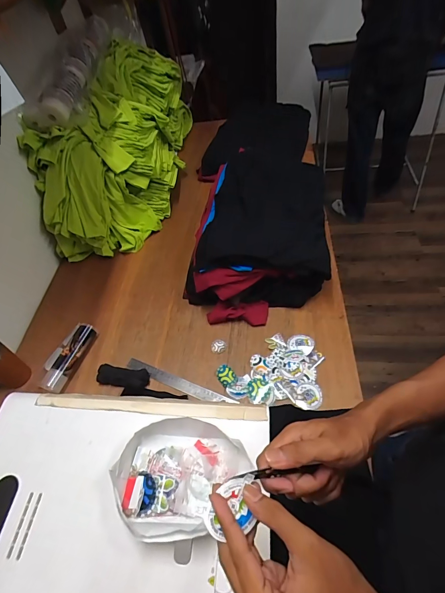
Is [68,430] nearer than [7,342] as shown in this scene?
Yes

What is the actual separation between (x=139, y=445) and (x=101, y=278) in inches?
25.27

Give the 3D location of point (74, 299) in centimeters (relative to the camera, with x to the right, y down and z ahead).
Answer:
(-46.7, 1.0, 101.4)

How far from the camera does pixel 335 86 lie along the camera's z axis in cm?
173.9

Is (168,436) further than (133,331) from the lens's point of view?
No

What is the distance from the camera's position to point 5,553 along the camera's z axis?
0.470 m

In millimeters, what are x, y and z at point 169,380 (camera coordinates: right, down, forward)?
(-130, 208, 789)

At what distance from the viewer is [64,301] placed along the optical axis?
1014 millimetres

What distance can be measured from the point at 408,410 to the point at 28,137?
43.65 inches

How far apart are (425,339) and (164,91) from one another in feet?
5.370

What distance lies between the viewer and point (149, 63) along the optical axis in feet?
3.880

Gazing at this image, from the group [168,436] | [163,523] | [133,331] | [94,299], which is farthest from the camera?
[94,299]

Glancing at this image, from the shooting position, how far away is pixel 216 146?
45.07 inches

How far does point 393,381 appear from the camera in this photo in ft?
4.891

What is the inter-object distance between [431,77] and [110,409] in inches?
89.75

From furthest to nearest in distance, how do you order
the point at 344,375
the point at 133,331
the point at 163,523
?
the point at 133,331 > the point at 344,375 > the point at 163,523

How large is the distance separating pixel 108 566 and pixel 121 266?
0.779 m

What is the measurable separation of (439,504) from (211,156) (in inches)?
45.03

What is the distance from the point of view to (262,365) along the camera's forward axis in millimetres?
764

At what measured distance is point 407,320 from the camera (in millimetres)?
1680

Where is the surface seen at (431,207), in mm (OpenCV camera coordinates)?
(1459, -619, 2234)

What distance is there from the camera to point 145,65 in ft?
3.818

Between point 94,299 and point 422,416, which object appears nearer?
point 422,416
